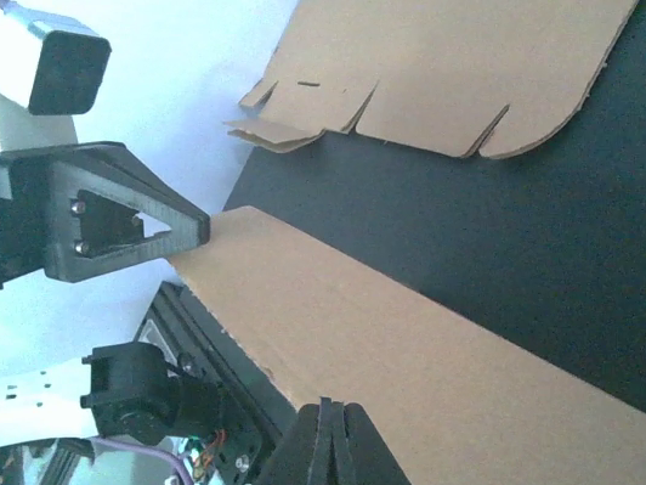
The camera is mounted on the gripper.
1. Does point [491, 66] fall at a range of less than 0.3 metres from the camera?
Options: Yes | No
No
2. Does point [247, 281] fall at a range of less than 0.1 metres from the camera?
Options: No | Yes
No
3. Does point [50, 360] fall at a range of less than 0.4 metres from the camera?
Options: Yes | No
No
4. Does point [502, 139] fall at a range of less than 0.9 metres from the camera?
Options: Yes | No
Yes
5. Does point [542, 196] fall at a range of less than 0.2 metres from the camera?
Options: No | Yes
No
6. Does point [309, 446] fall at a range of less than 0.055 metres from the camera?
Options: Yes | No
No
